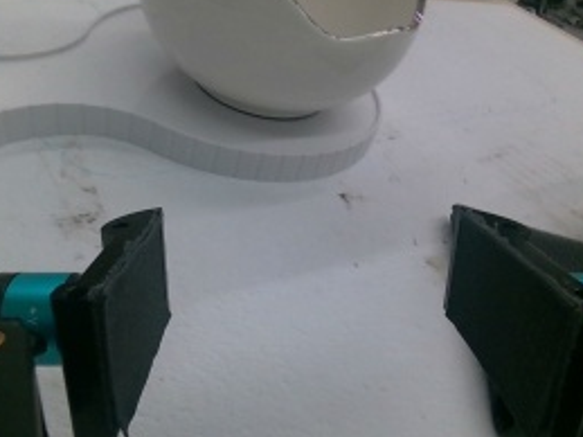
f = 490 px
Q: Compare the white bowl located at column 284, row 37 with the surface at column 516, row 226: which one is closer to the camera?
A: surface at column 516, row 226
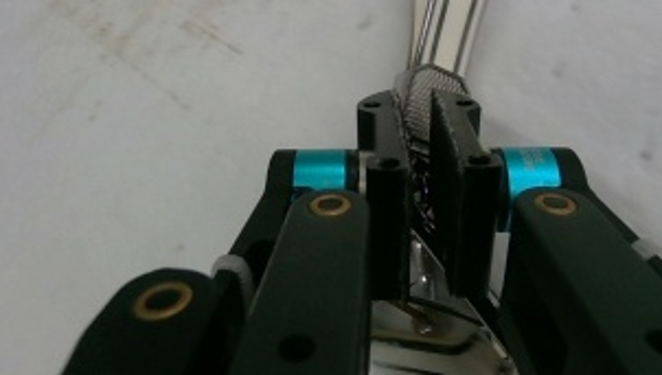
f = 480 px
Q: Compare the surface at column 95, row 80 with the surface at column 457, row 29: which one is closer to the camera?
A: surface at column 457, row 29
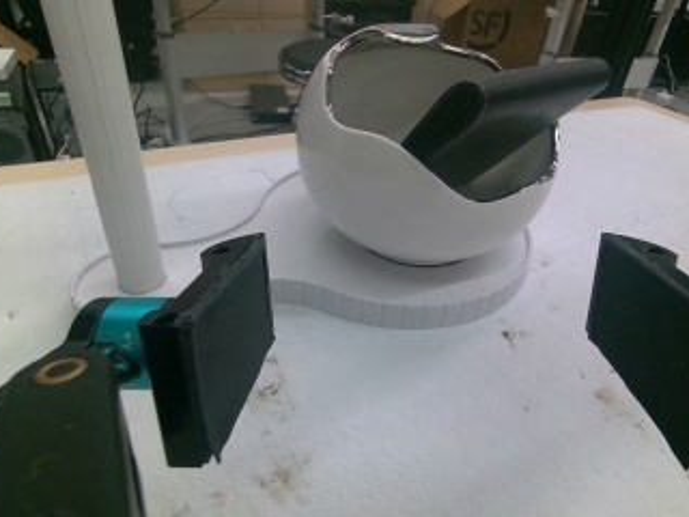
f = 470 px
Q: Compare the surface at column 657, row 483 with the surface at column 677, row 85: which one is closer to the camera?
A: surface at column 657, row 483
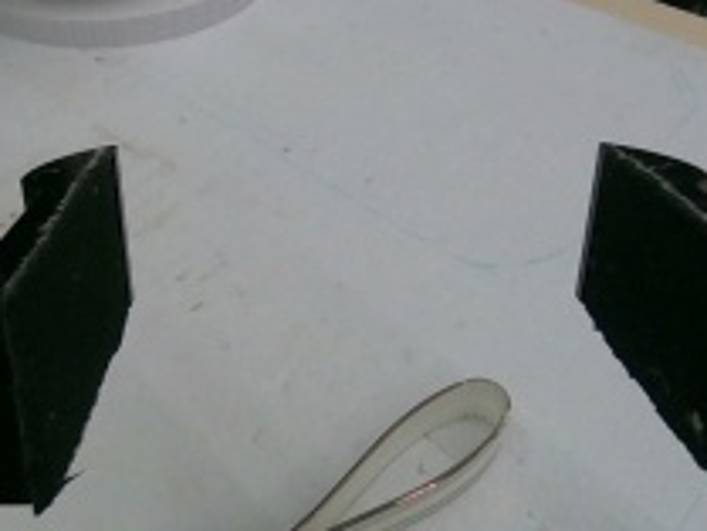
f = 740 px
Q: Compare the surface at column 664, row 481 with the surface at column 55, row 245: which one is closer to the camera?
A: surface at column 55, row 245
